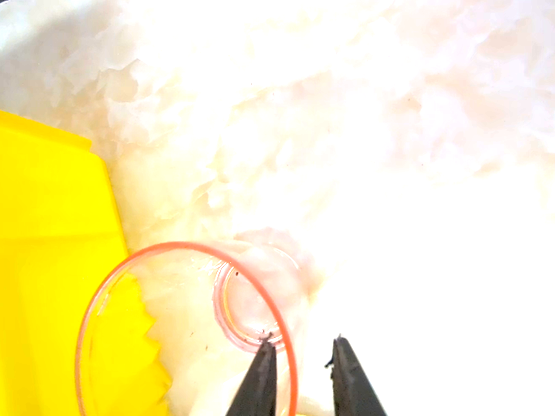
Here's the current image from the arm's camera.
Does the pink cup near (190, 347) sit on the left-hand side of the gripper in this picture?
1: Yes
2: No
1
